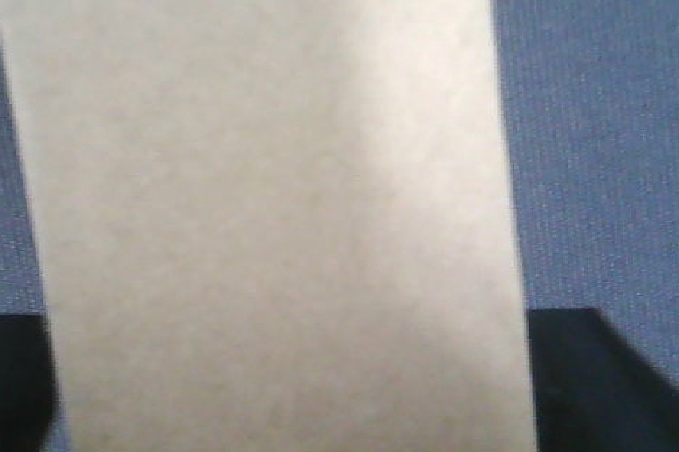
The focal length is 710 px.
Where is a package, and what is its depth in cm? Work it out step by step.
Pixel: (262, 155)
Endpoints: (31, 208), (506, 158)
Size in pixels = √((506 - 31)² + (208 - 158)²) = 478 px
Physical size ≈ 5.0 cm
Depth = focal length × physical size / size in pixels = 710 × 5.0 / 478 = 7.4 cm
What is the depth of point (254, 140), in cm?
7.3
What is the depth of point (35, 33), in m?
0.073
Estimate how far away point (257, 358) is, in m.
0.074
